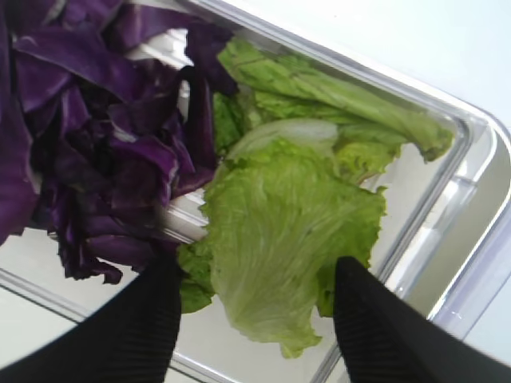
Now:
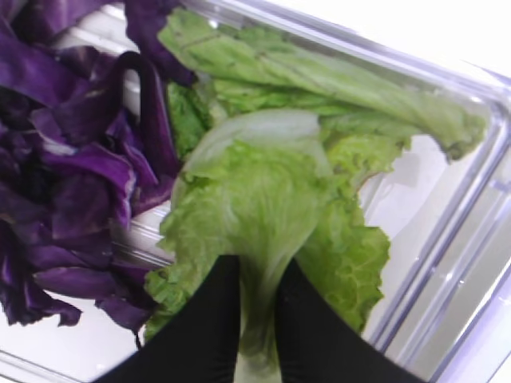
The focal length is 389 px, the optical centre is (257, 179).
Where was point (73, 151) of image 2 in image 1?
[135, 139]
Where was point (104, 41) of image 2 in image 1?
[165, 56]
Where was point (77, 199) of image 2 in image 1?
[133, 178]
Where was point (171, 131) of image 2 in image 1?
[212, 130]
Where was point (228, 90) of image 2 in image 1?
[266, 100]
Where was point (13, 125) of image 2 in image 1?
[94, 115]
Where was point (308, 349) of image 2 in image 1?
on the gripper
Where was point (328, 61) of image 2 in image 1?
[343, 84]
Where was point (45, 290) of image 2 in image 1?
[93, 255]
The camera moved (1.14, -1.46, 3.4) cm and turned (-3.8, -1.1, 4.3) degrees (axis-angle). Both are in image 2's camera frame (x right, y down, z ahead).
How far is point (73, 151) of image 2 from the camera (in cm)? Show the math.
In image 1: (135, 139)
Lens distortion: small
Corrected for the turn = (135, 139) rotated by (3.8, 1.1, -4.3) degrees = (139, 122)
Parallax in x = 139 - 73 = 66 px
Pixels from centre = 139 - 257 = -118 px
Depth = (focal length * move right - pixels from centre * move ahead) / parallax = (389 * 1.14 - (-118) * 3.4) / 66 = (443.46 - (-401.2)) / 66 = 844.66 / 66 = 12.8 cm
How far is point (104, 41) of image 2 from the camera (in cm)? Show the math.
In image 1: (165, 56)
Lens distortion: small
Corrected for the turn = (165, 56) rotated by (3.8, 1.1, -4.3) degrees = (161, 35)
Parallax in x = 161 - 104 = 57 px
Pixels from centre = 161 - 257 = -96 px
Depth = (focal length * move right - pixels from centre * move ahead) / parallax = (389 * 1.14 - (-96) * 3.4) / 57 = (443.46 - (-326.4)) / 57 = 769.86 / 57 = 13.5 cm
